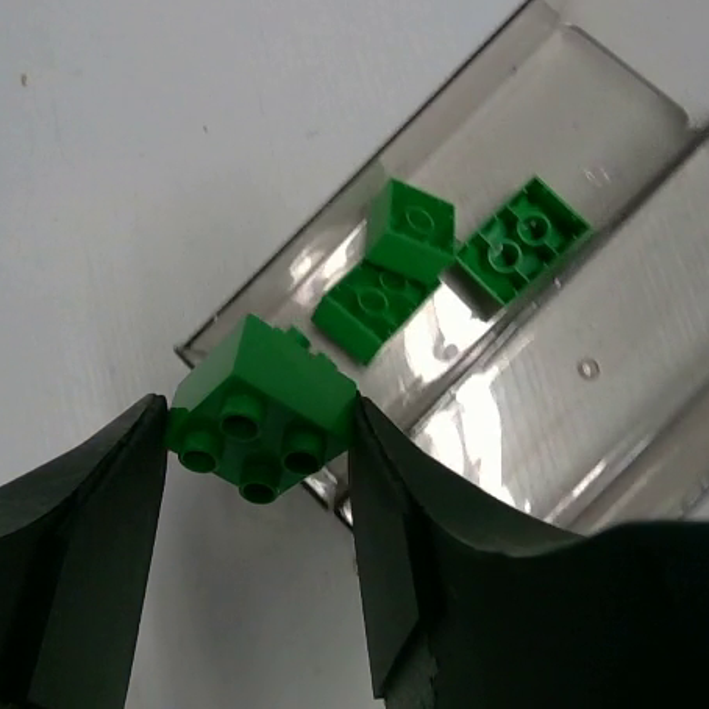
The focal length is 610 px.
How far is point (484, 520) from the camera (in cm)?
7.7
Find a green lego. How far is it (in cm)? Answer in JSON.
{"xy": [261, 413], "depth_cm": 12.3}
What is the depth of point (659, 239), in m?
0.262
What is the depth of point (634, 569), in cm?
3.5
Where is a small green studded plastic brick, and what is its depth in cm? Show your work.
Position in the image: (411, 224)
Edges: (369, 216), (454, 249)
Size in pixels = √((454 − 369)² + (249 − 216)²) = 91 px
True size ≈ 3.7 cm
Depth = focal length × true size / size in pixels = 610 × 3.7 / 91 = 24.8 cm
